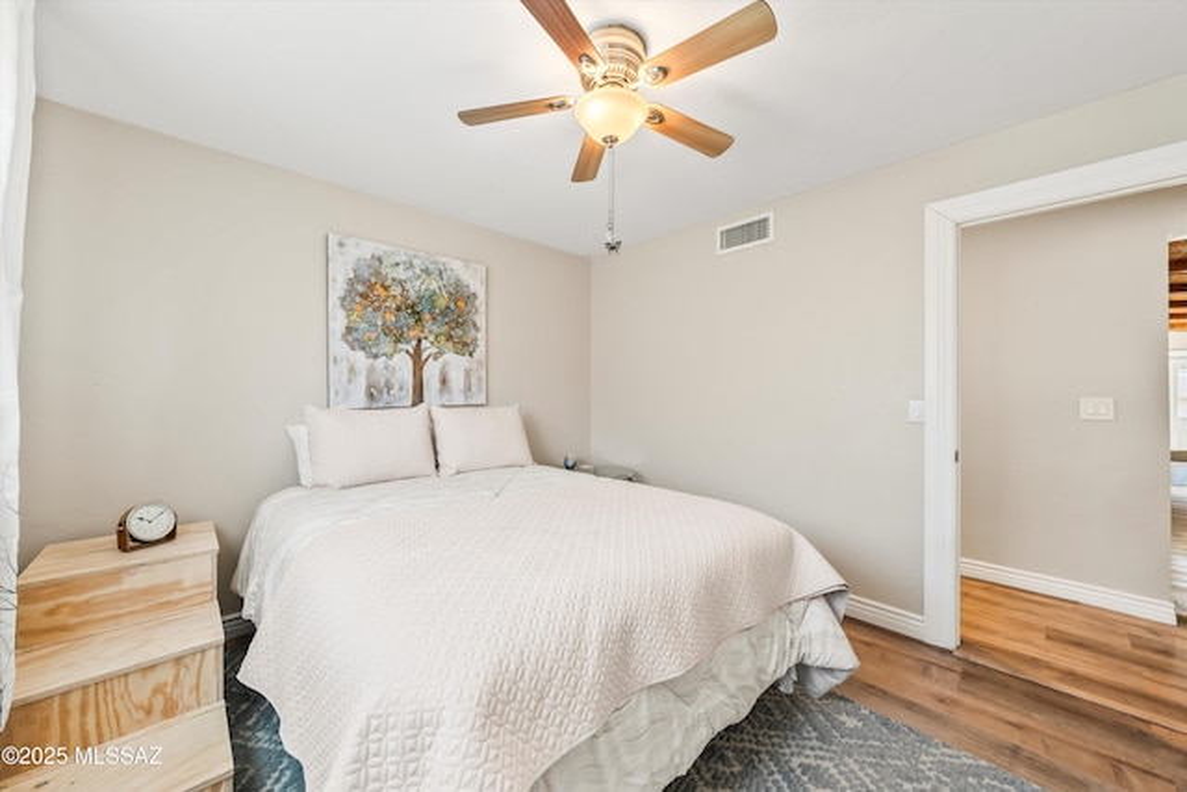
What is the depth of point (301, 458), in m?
2.312
